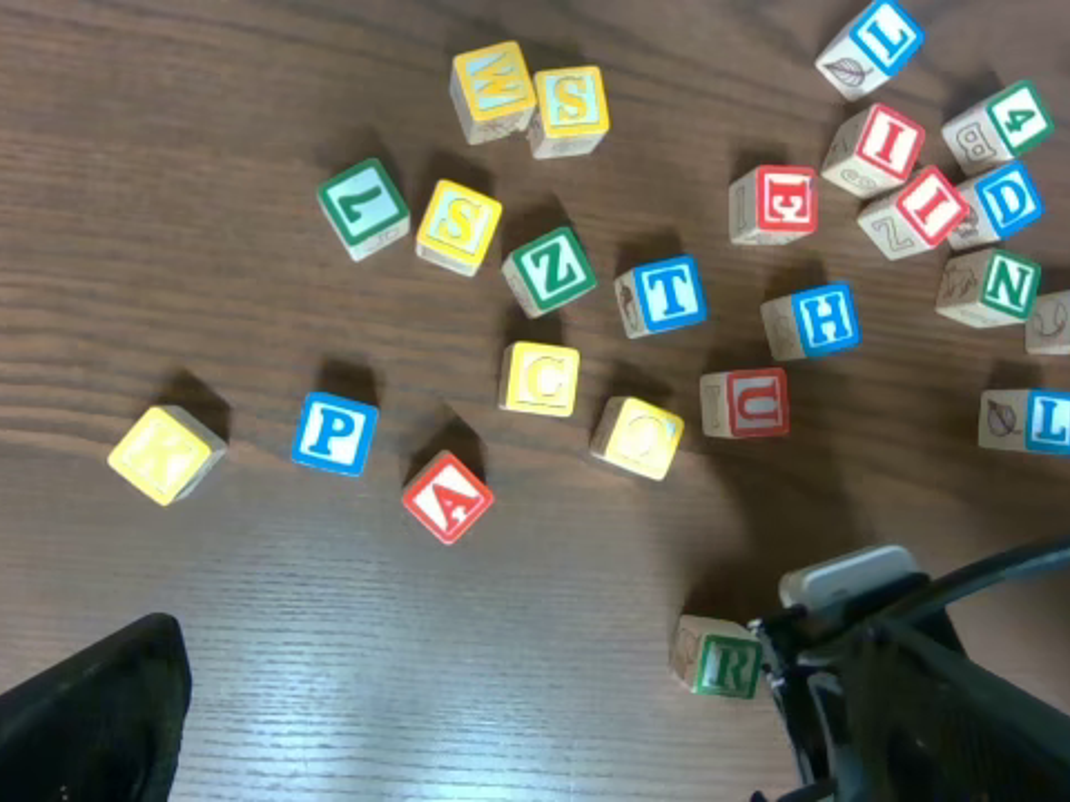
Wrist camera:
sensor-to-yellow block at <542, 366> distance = 31.9 cm
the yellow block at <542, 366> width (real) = 3.2 cm
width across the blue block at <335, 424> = 3.1 cm
